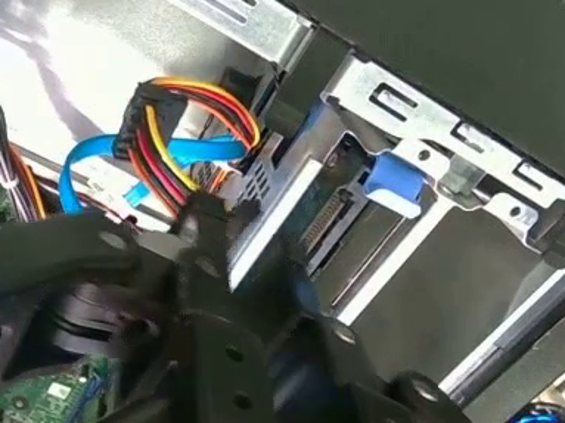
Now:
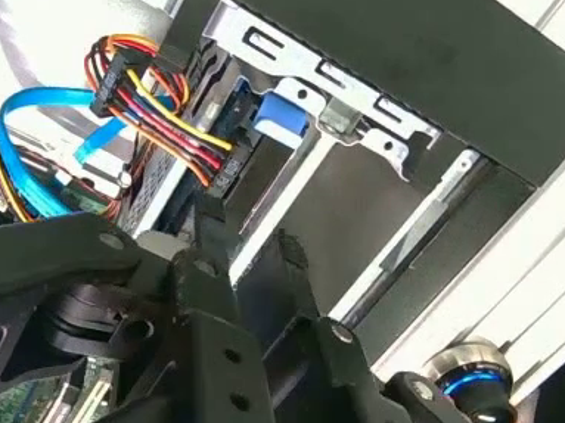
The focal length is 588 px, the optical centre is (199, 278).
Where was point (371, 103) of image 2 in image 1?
[509, 169]
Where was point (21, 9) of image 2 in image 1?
[60, 34]
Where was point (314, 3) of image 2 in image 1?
[463, 58]
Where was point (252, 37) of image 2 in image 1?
[381, 95]
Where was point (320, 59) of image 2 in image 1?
[458, 120]
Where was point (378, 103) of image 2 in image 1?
[518, 169]
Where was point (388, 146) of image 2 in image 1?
[515, 212]
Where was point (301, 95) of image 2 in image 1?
[423, 156]
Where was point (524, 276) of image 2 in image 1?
out of view
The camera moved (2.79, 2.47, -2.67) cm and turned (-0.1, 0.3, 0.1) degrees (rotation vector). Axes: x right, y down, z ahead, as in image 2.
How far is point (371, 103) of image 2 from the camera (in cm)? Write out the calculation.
Same point in image 1: (509, 169)
Lens distortion: small
With the camera's turn undone = (509, 169) rotated by (0.1, -0.3, -0.1) degrees = (505, 168)
Disparity in x = 505 - 371 = 134 px
Pixels from centre = 505 - 199 = 306 px
Depth = (focal length * move right - pixels from centre * move ahead) / disparity = (588 * 2.79 - 306 * (-2.67)) / 134 = (1640.52 - (-817.02)) / 134 = 2457.54 / 134 = 18.3 cm
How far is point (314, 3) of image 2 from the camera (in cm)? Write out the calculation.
Same point in image 1: (463, 58)
Lens distortion: small
With the camera's turn undone = (463, 58) rotated by (0.1, -0.3, -0.1) degrees = (459, 57)
Disparity in x = 459 - 314 = 145 px
Pixels from centre = 459 - 199 = 260 px
Depth = (focal length * move right - pixels from centre * move ahead) / disparity = (588 * 2.79 - 260 * (-2.67)) / 145 = (1640.52 - (-694.2)) / 145 = 2334.72 / 145 = 16.1 cm
